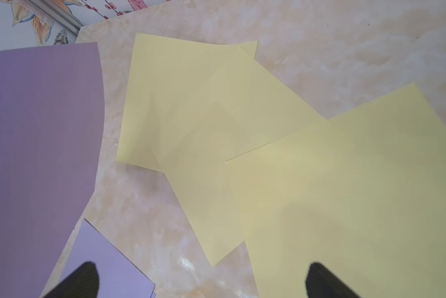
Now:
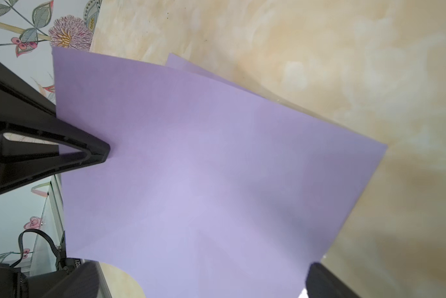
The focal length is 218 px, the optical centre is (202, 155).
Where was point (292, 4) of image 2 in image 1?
[138, 218]
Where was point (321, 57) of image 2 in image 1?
[146, 248]
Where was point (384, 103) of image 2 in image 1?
[162, 274]
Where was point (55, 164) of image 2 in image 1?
moved
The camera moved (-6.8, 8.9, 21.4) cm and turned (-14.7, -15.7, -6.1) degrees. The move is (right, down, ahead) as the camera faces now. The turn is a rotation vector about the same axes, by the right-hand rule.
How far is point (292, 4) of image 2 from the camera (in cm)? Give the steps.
Same point in image 1: (138, 218)
Lens distortion: small, but non-square pixels can throw off triangulation
Estimated depth ≈ 14.6 cm
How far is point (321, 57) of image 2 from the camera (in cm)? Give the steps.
Same point in image 1: (146, 248)
Lens distortion: small, but non-square pixels can throw off triangulation
Estimated depth ≈ 12.8 cm
